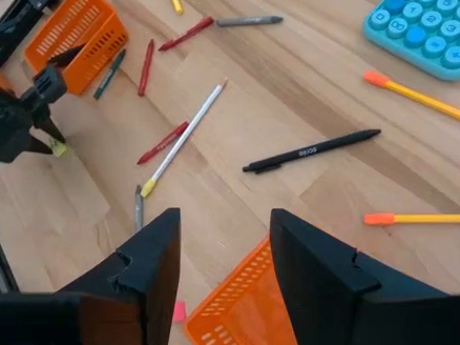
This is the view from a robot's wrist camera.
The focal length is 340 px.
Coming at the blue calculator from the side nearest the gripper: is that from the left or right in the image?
left

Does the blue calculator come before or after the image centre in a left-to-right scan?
after

